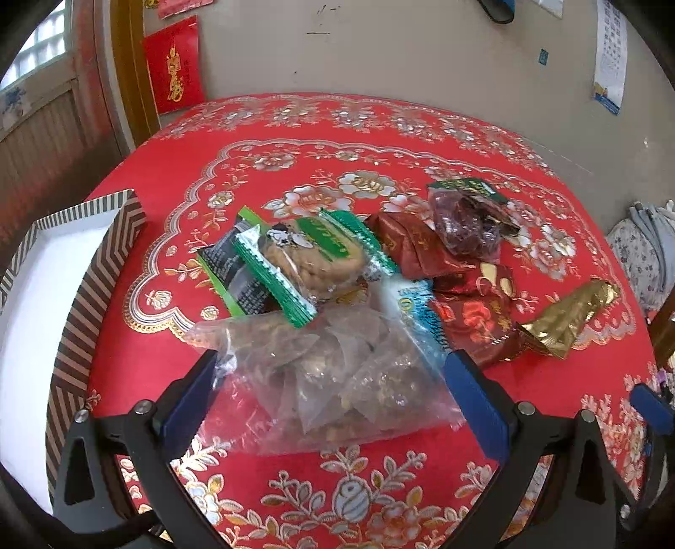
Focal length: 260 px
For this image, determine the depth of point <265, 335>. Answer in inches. 4.1 inches
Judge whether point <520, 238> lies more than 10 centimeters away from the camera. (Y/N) Y
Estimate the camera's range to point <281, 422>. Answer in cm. 9.4 centimeters
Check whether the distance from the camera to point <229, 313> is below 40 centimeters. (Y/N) Y
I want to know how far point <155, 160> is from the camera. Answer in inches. 11.2 inches
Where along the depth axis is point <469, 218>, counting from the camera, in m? 0.160 meters
